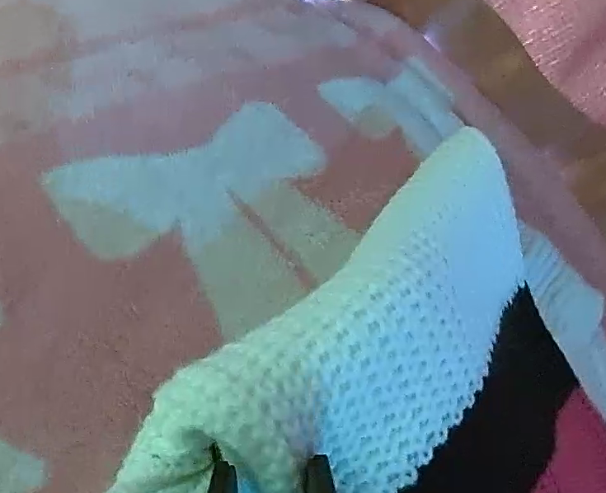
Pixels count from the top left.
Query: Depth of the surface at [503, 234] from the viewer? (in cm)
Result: Depth: 20.1 centimetres.
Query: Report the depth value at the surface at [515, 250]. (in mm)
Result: The surface at [515, 250] sits about 209 millimetres away.
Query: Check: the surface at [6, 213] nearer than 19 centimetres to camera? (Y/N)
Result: Y.
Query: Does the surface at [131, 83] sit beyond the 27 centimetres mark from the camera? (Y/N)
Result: N.
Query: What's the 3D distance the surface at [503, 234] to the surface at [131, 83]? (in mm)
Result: About 166 millimetres apart.
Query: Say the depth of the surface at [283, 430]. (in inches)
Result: Somewhere near 4.4 inches.
